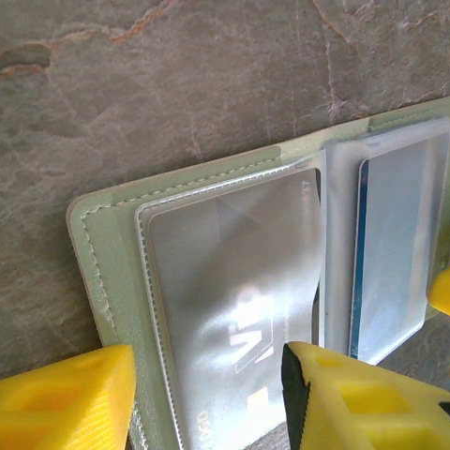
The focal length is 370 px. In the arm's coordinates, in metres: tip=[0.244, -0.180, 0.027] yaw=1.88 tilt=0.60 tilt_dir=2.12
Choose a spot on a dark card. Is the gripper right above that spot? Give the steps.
Dark card: at (246, 320)
Going straight down, the gripper lands at: (191, 345)
Gap right in the image ≈ 0.018 m
Gap up in the image ≈ 0.001 m
Image right, in the arm's axes = (cos(yaw), sin(yaw)) = (cos(1.88), sin(1.88)) = (-0.304, 0.953)
Image up, in the arm's axes = (-sin(yaw), cos(yaw)) = (-0.953, -0.304)
Move = gap right * image right + gap up * image up = 0.018 * (-0.304, 0.953) + 0.001 * (-0.953, -0.304) = (-0.006, 0.017) m
Target = tip + move = (0.244, -0.180) + (-0.006, 0.017) = (0.238, -0.163) m
Length of the move = sqrt((-0.006)^2 + 0.017^2) = 0.018 m
Lined up (within 0.02 m)? 0.018 < 0.02, so yes
